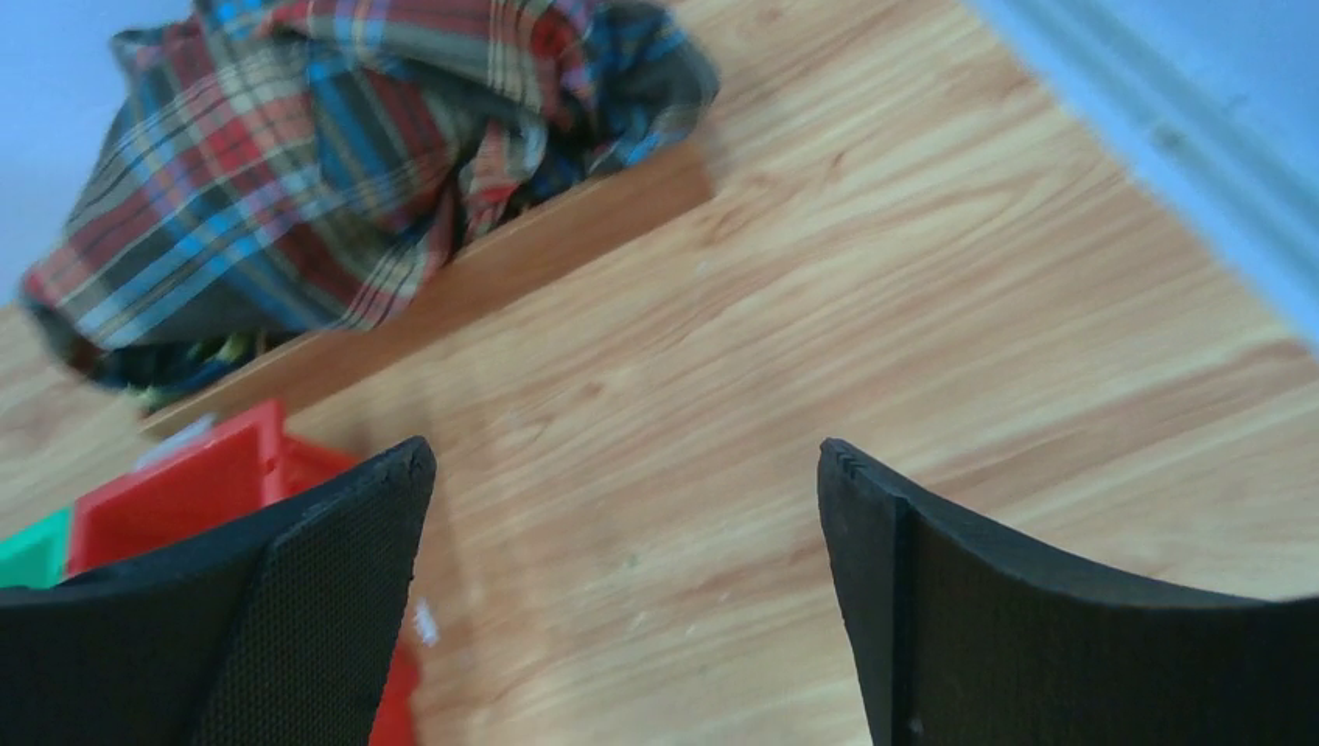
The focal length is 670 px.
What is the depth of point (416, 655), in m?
0.311
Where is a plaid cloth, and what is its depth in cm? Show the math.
Location: (341, 128)
Edge pixels: (62, 237), (682, 32)
Size in the image = sqrt((682 - 62)^2 + (237 - 32)^2) = 653 px
Real size: about 28.4 cm
Distance from the camera = focal length * real size / size in the image = 670 * 28.4 / 653 = 29.1 cm
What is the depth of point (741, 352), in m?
0.319
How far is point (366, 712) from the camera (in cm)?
11.4
